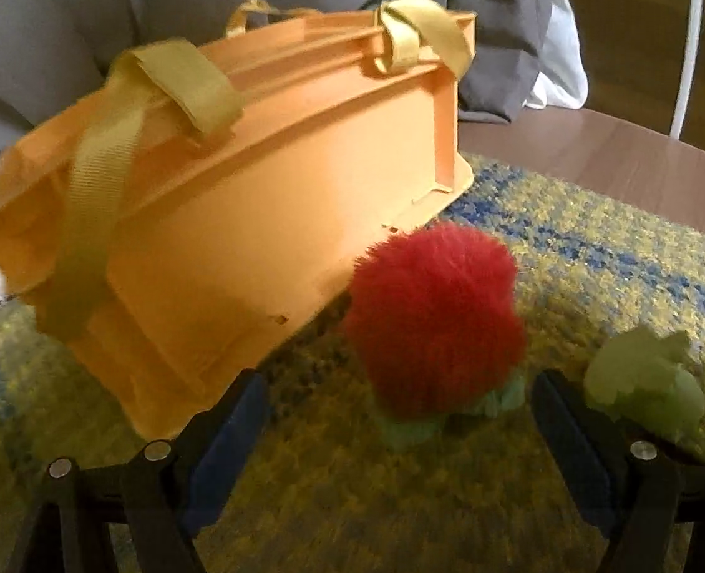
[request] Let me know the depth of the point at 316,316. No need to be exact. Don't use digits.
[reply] two hundred nineteen millimetres
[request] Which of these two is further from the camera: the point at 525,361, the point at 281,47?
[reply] the point at 281,47
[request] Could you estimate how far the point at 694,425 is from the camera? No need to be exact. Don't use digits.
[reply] one hundred seventeen millimetres
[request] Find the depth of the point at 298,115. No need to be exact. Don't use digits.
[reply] one hundred forty-nine millimetres
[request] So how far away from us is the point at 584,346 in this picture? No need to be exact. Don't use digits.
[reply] one hundred seventy-four millimetres
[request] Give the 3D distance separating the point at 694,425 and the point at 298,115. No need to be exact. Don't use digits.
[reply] two hundred thirty millimetres
